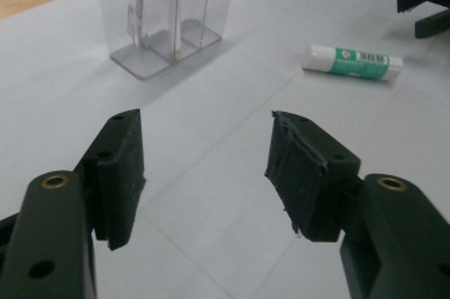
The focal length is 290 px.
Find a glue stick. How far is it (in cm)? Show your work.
Location: (329, 59)
Edge pixels: (305, 56), (400, 69)
Size in the image = √((400 - 305)² + (69 - 56)²) = 96 px
Physical size ≈ 9.7 cm
Distance = focal length × physical size / size in the image = 290 × 9.7 / 96 = 29.3 cm
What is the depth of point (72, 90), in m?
0.27
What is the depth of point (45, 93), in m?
0.27
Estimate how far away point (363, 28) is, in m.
0.39
